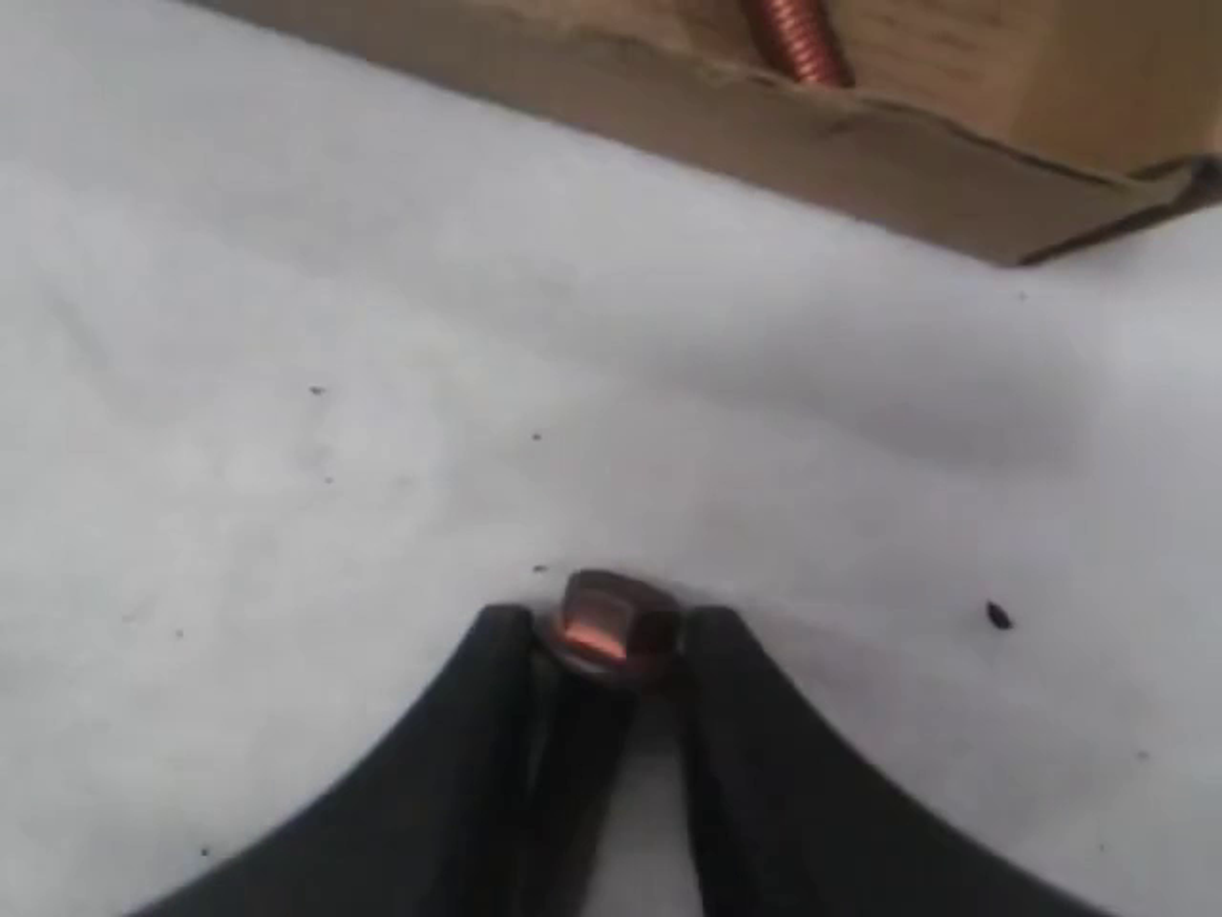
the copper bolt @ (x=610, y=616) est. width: 1.5 cm
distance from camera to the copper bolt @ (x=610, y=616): 11.3 cm
